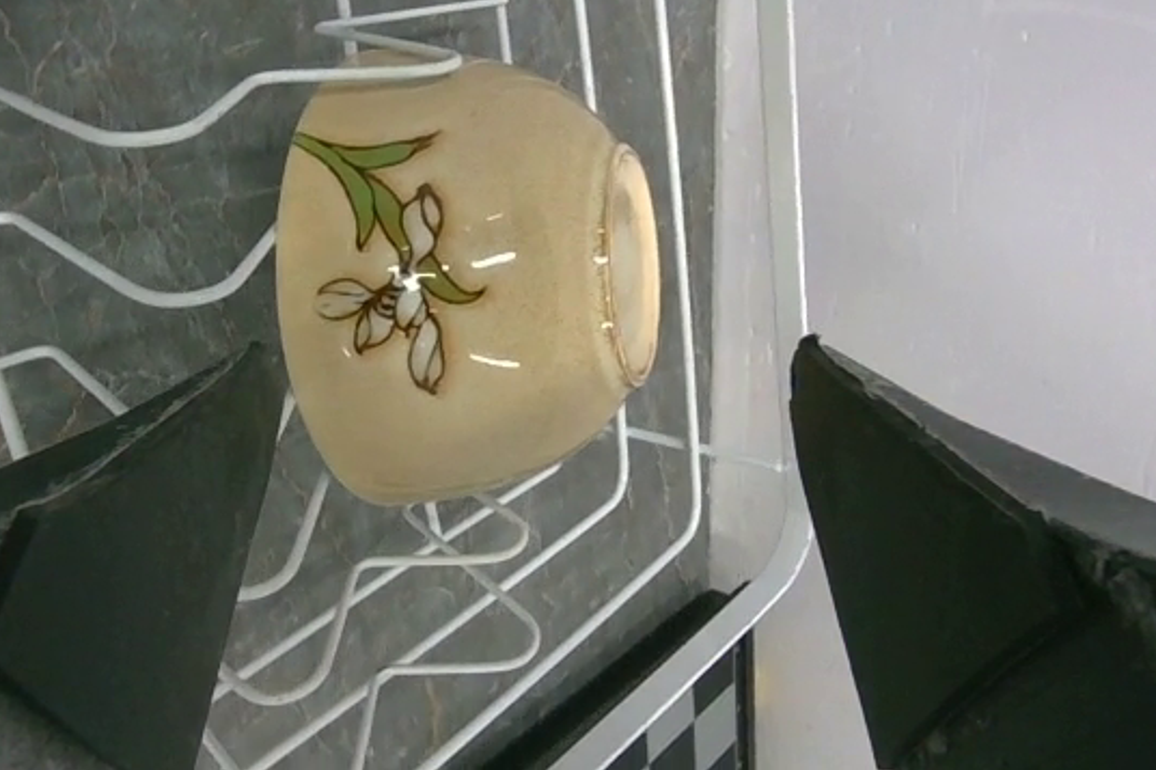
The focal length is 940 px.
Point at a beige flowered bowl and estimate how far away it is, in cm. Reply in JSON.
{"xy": [473, 277], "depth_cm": 17.8}
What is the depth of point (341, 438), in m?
0.183
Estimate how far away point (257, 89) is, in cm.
26.9
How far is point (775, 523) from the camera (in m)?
0.479
